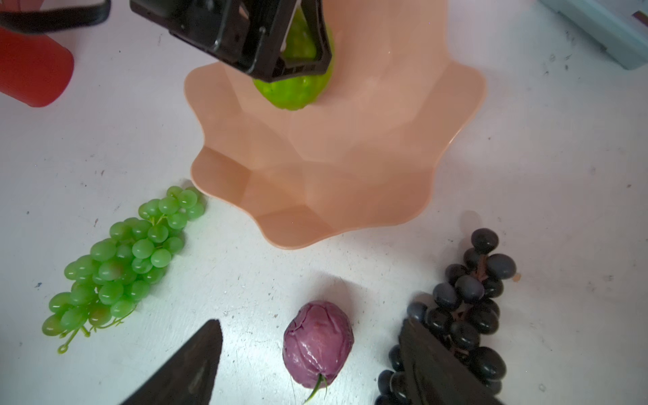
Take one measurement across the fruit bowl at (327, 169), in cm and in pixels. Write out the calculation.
True size ≈ 23.3 cm
Opposite edges: (201, 190), (460, 64)
Size in the image = √((460 − 201)² + (190 − 64)²) = 288 px
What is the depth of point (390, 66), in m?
0.229
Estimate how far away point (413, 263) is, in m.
0.211
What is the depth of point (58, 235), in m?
0.307
